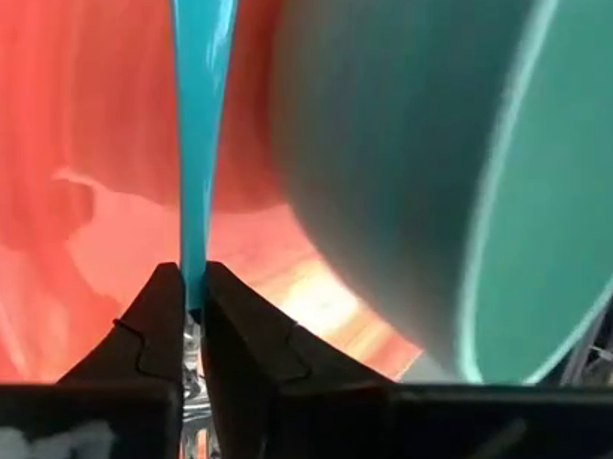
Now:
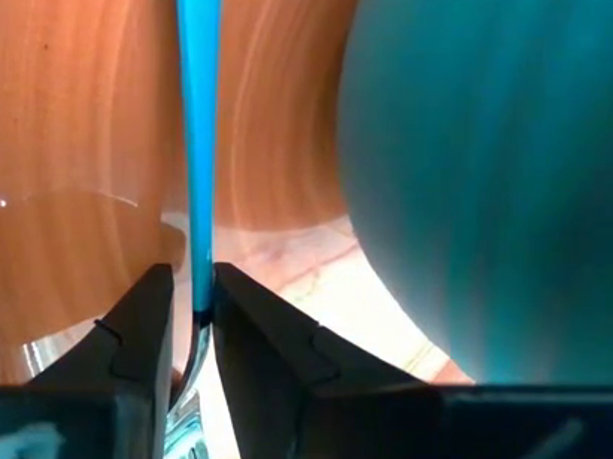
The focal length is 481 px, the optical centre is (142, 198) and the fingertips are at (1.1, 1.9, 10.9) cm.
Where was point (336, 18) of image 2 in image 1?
[261, 14]
